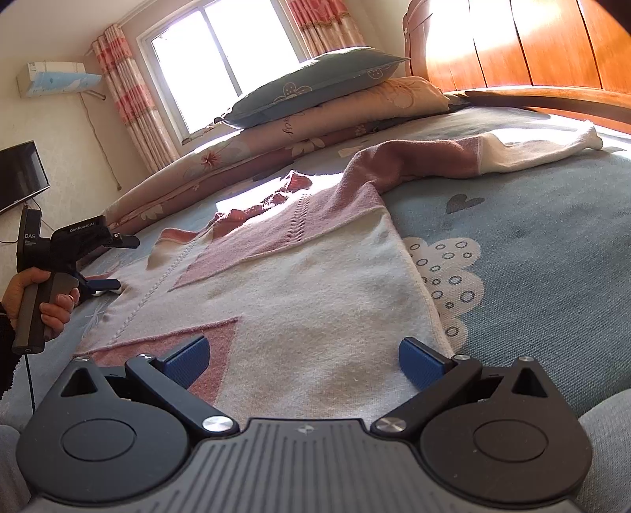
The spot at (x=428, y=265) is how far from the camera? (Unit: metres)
Approximately 0.206 m.

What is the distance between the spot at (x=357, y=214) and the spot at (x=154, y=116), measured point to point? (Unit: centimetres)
I'd say 287.8 cm.

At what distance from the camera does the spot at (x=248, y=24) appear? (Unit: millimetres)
Maybe 2013 mm.

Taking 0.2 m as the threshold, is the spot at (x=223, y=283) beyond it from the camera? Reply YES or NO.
YES

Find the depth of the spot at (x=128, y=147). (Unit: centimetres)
The camera is 241.1 cm from the spot at (x=128, y=147).

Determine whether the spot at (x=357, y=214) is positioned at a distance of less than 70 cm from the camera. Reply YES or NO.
YES

